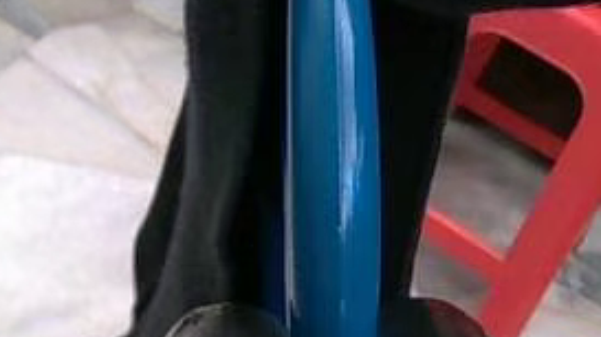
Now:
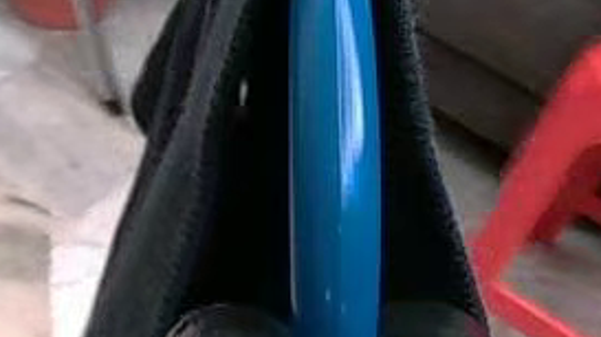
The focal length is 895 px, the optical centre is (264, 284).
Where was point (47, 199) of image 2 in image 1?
out of view
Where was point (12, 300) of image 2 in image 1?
out of view
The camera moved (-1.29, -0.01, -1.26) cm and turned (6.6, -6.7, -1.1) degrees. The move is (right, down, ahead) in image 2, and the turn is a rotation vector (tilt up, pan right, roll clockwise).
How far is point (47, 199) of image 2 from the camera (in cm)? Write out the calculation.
Match in image 1: out of view, so can't triangulate
Depth by eye ≈ 123.9 cm
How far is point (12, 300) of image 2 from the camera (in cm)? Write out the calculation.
Match in image 1: out of view, so can't triangulate
Depth by eye ≈ 109.7 cm
